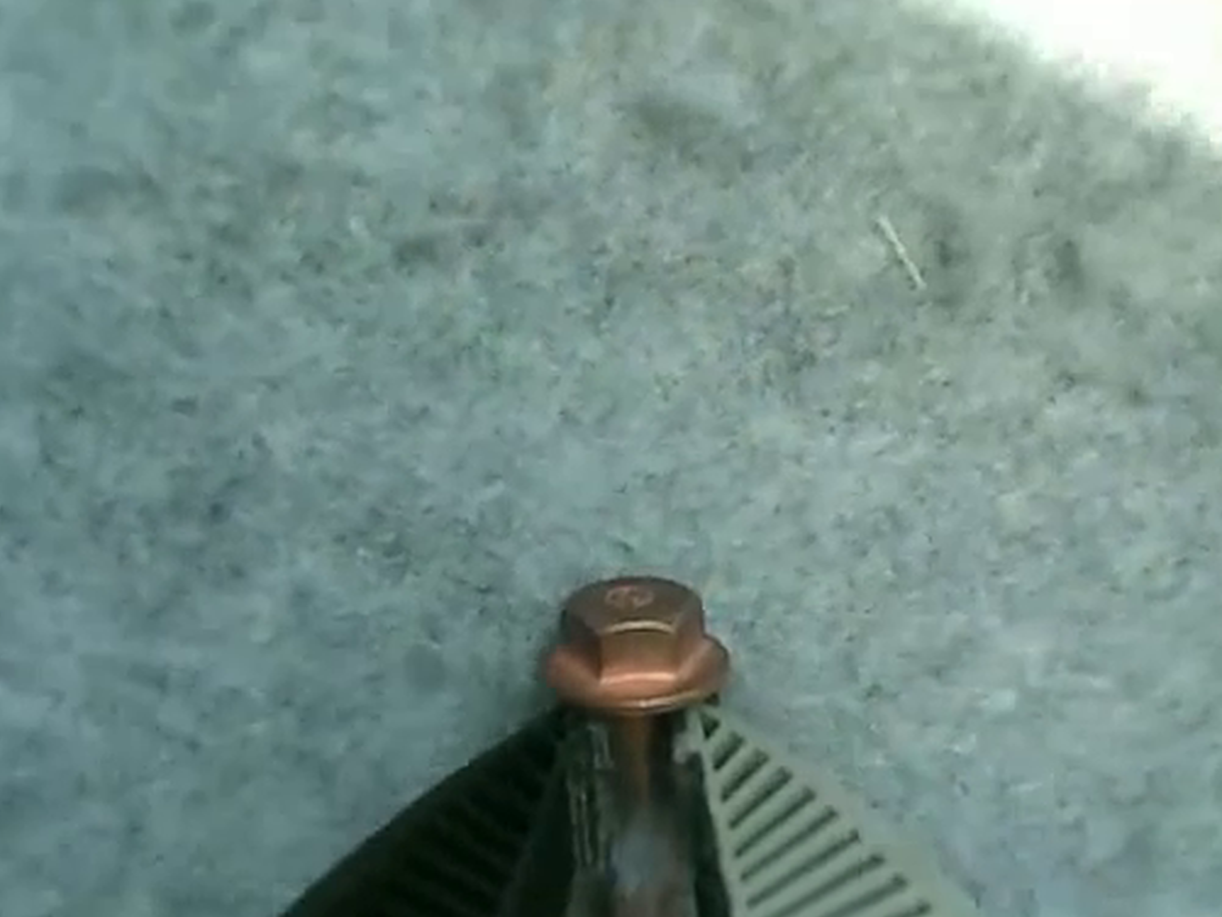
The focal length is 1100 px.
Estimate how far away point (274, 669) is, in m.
0.117
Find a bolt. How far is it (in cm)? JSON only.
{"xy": [635, 647], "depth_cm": 10.7}
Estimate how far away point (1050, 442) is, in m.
0.114
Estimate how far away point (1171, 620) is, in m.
0.120
